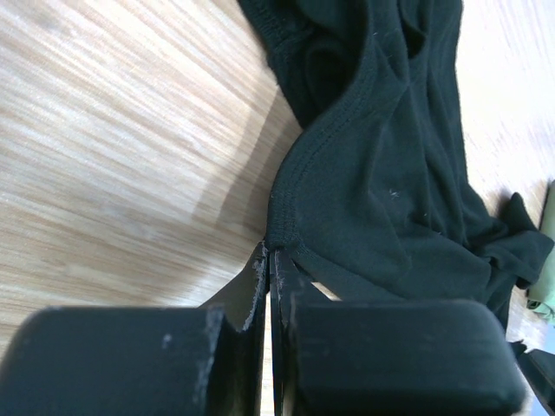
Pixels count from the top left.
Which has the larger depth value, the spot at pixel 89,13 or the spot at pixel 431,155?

the spot at pixel 431,155

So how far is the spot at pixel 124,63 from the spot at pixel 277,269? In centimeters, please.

9.1 centimetres

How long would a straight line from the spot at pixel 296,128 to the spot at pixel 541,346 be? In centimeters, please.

71.1 centimetres

